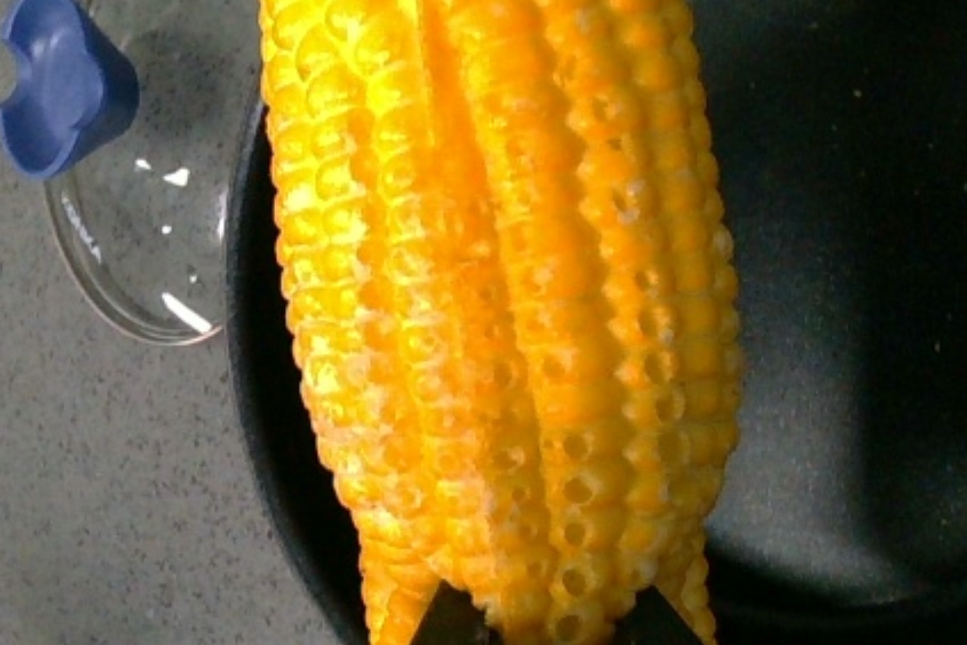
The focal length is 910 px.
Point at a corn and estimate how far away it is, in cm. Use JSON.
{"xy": [488, 266], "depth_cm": 8.4}
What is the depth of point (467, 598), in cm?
8.4
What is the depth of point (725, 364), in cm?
9.1
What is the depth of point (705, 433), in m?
0.089
